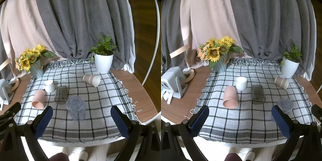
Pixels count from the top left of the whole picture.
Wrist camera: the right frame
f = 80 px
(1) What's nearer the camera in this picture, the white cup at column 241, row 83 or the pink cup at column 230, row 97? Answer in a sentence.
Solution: Comparing how far the white cup at column 241, row 83 and the pink cup at column 230, row 97 are from the camera, the nearer is the pink cup.
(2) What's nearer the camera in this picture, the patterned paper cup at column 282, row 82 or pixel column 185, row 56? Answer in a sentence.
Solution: Comparing how far the patterned paper cup at column 282, row 82 and pixel column 185, row 56 are from the camera, the nearer is the patterned paper cup at column 282, row 82.
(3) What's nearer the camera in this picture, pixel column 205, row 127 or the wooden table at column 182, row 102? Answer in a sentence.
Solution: Comparing how far pixel column 205, row 127 and the wooden table at column 182, row 102 are from the camera, the nearer is pixel column 205, row 127.
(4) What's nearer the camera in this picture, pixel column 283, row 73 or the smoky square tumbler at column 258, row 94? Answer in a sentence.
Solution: Comparing how far pixel column 283, row 73 and the smoky square tumbler at column 258, row 94 are from the camera, the nearer is the smoky square tumbler at column 258, row 94.
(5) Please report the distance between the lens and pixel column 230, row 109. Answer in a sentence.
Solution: The camera sees pixel column 230, row 109 at a depth of 36 cm.
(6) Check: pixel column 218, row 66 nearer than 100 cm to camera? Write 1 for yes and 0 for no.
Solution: 1
